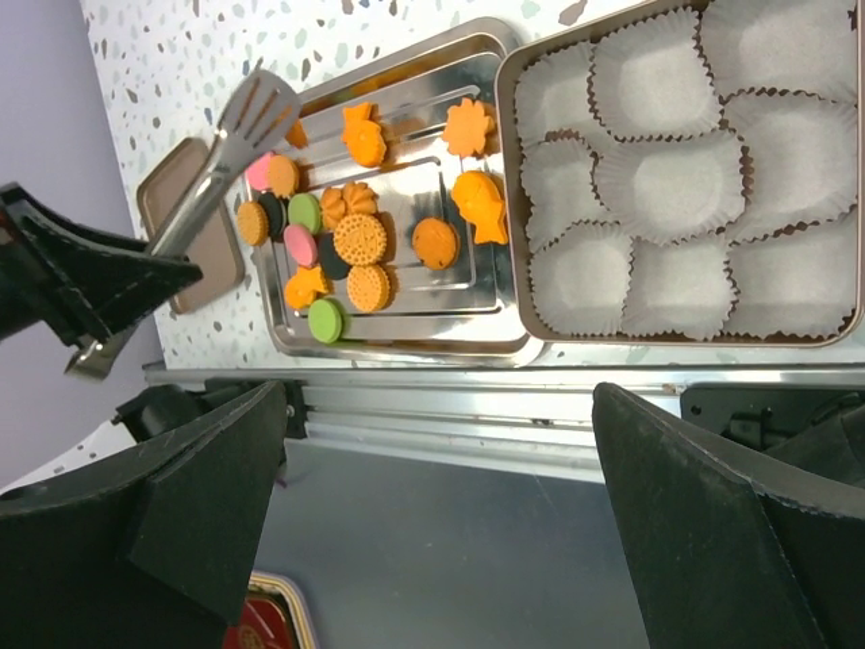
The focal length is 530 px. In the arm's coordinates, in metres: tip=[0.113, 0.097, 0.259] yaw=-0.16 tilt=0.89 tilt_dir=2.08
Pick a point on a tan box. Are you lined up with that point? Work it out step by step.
Tan box: pixel (514, 203)
Where the gripper would land if lowered straight down: (674, 293)
Gap right in the image ≈ -0.096 m
Gap up in the image ≈ 0.055 m
Image right, in the arm's axes = (cos(yaw), sin(yaw)) = (cos(-0.16), sin(-0.16)) = (0.987, -0.159)
Image up, in the arm's axes = (-sin(yaw), cos(yaw)) = (0.159, 0.987)
Move = gap right × image right + gap up × image up = -0.096 × (0.987, -0.159) + 0.055 × (0.159, 0.987) = (-0.086, 0.070) m
Target = tip + move = (0.113, 0.097) + (-0.086, 0.070) = (0.027, 0.167) m
Distance to move = √((-0.086)² + 0.070²) = 0.111 m
Lined up (within 0.02 m)? 0.111 ≥ 0.02, so no
